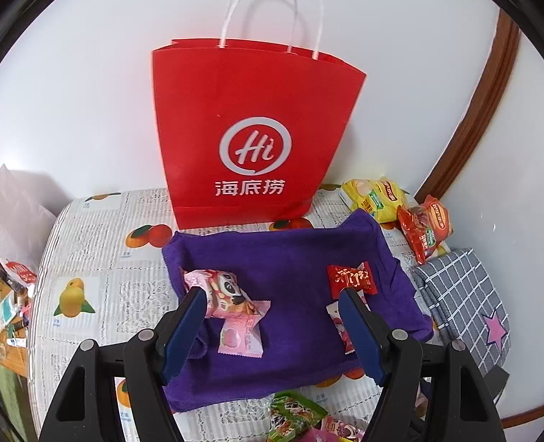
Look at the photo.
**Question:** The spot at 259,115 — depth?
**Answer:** 216 millimeters.

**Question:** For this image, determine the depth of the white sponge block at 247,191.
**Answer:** I can't find the white sponge block in this picture.

